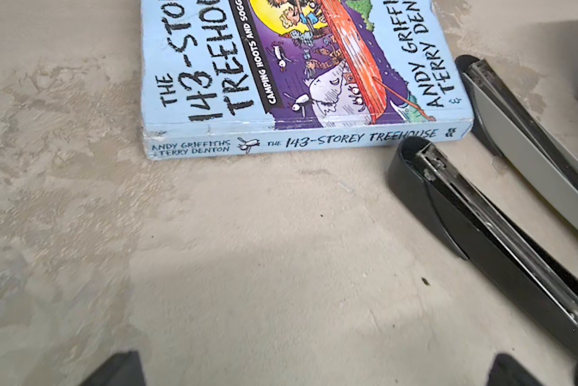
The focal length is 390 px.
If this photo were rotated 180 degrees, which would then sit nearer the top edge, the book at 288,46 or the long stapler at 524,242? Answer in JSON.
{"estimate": "the long stapler"}
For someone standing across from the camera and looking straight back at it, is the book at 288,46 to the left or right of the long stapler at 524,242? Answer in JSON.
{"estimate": "right"}
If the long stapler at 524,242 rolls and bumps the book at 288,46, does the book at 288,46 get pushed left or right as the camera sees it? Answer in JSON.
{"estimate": "left"}
